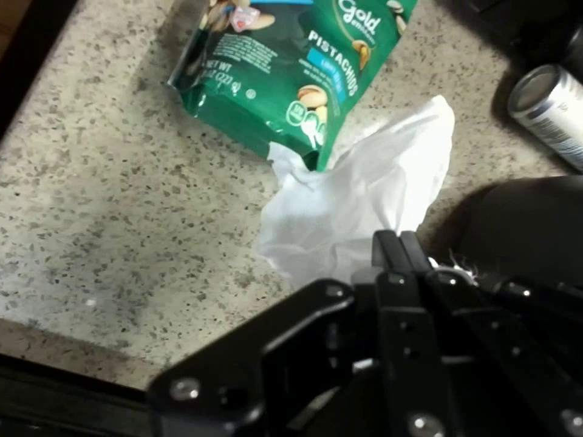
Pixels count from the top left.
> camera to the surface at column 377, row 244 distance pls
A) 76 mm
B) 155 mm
B
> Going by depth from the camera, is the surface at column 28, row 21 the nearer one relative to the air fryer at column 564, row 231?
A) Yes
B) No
B
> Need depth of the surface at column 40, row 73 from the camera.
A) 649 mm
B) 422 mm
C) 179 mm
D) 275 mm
D
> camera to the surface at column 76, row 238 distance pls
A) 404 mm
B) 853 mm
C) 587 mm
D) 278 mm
D
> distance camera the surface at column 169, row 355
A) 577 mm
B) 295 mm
B
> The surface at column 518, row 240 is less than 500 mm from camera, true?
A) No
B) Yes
B
